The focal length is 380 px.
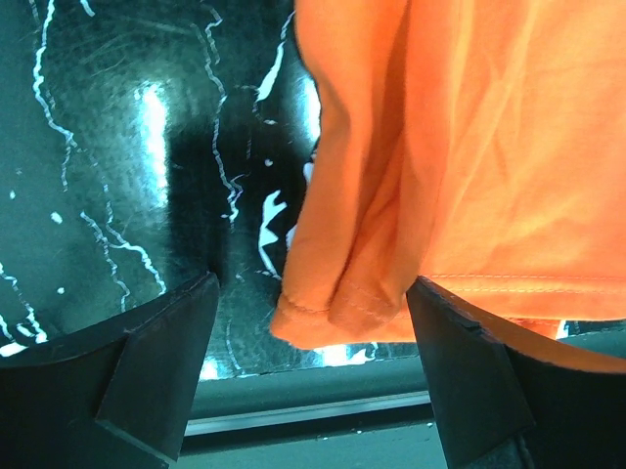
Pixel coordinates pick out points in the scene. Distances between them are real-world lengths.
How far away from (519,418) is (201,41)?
0.131m

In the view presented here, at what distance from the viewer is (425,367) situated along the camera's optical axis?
0.410 ft

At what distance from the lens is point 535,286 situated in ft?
0.515

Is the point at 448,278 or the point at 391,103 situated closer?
the point at 391,103

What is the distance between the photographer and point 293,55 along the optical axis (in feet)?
0.410

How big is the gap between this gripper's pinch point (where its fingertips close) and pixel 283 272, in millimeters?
13

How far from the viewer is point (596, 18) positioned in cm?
12.4

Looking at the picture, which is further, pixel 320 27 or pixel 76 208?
pixel 76 208

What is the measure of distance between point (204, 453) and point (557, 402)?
179 mm

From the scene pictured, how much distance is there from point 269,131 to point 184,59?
3.5 centimetres

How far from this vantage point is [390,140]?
133 mm

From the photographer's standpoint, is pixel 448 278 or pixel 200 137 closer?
pixel 200 137

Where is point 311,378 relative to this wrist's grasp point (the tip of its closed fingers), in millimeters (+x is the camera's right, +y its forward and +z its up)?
(0, 36, -49)

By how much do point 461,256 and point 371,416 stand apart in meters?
0.100

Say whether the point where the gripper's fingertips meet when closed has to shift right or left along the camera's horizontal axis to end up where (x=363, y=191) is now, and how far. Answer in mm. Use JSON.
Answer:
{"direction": "right", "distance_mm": 19}

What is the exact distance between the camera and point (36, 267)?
141 mm

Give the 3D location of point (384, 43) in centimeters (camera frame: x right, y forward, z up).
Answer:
(2.2, 11.9, 6.1)

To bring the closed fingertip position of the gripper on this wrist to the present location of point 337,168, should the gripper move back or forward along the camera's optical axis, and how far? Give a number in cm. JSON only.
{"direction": "back", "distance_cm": 2.2}

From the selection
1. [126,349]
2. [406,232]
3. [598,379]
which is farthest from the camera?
[406,232]

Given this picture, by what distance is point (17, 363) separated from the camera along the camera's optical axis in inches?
2.34

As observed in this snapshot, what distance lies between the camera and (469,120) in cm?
12.8

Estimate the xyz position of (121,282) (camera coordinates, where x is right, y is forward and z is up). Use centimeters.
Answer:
(-7.5, 14.8, -1.7)

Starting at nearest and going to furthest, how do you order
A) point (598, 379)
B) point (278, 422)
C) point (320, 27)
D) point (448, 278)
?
point (598, 379) < point (320, 27) < point (448, 278) < point (278, 422)

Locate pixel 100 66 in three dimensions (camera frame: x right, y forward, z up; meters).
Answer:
(-0.068, 0.119, 0.054)

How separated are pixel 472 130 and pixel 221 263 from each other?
0.341 feet

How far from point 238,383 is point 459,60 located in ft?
0.535

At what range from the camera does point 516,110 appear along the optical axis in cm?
13.3
